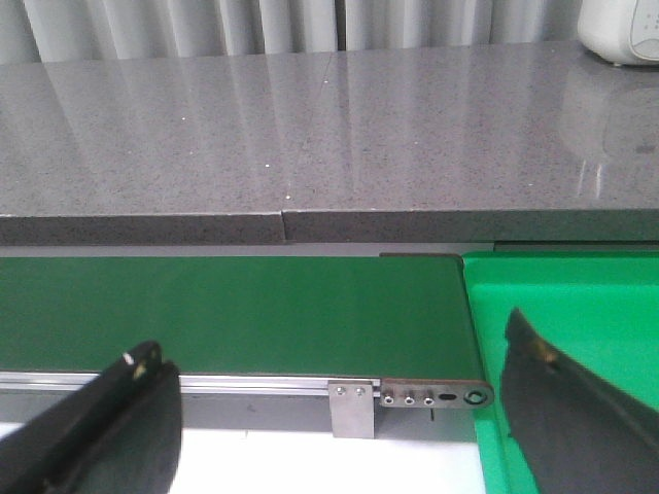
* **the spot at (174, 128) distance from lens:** 74 centimetres
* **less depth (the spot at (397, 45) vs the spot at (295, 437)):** The spot at (295, 437)
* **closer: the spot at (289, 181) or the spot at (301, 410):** The spot at (301, 410)
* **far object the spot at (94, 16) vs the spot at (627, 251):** The spot at (94, 16)
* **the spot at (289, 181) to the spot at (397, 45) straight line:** 61 centimetres
